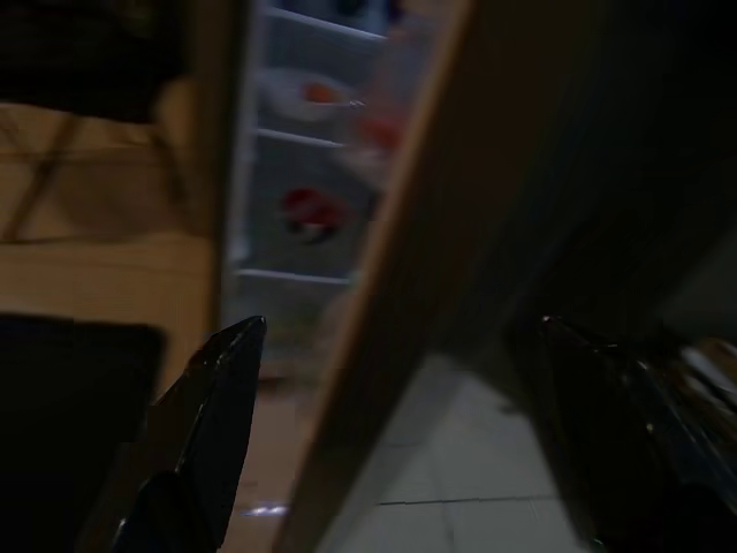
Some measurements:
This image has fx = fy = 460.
**Question:** What depth does the camera see pixel (223, 498) at?
**Answer:** ~7.6 centimeters

**Question:** Pick the nearer of pixel (24, 295) and pixel (258, 326).
**Answer:** Pixel (258, 326)

**Question:** How long would a straight line from pixel (24, 295) to pixel (209, 404) be?
**Answer:** ~106.7 centimeters

**Question:** Depth of pixel (260, 322) from the viewer?
**Answer:** ~10.7 centimeters

